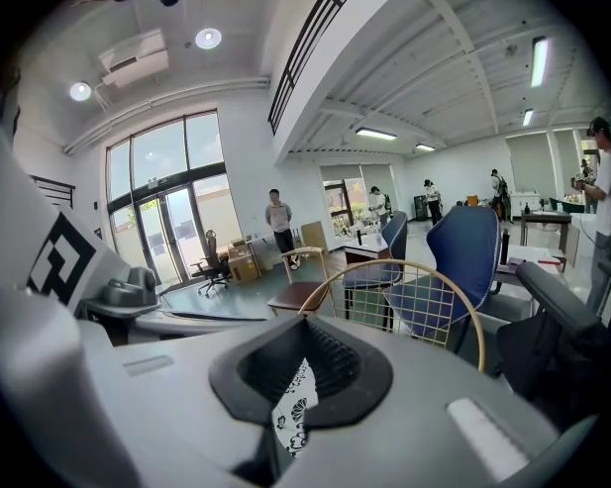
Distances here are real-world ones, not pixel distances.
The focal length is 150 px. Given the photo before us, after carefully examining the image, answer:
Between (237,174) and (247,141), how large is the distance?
90.2 centimetres

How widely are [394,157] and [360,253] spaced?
17.868 feet

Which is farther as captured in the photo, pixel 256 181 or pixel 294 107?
pixel 256 181

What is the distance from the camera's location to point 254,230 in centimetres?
332.1

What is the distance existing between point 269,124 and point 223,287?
13.041 feet

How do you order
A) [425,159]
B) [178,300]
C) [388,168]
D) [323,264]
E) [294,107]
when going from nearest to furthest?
1. [323,264]
2. [294,107]
3. [178,300]
4. [425,159]
5. [388,168]

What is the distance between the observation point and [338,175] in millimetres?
4245

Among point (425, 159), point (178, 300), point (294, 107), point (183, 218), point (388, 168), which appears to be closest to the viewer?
point (294, 107)

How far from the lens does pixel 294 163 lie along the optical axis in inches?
138.47

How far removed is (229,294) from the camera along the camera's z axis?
7.444 ft

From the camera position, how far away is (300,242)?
3518 mm

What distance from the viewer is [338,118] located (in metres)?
2.21

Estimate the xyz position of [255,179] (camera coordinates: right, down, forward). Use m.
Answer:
(-1.154, -1.503, 3.230)

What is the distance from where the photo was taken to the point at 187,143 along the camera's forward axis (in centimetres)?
268.0

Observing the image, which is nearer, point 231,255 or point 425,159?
point 231,255

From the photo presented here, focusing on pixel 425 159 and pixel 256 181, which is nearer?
pixel 256 181

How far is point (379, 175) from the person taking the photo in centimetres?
474.1

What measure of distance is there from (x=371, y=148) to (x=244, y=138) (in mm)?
3769

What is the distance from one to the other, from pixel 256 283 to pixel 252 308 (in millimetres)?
743

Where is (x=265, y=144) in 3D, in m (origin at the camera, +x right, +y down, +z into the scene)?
(-0.971, -2.456, 3.201)

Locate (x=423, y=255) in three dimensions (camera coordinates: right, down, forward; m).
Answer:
(2.096, 0.212, 2.250)

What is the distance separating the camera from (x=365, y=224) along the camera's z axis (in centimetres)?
455.8

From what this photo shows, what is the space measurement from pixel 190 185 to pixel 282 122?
8.242 feet
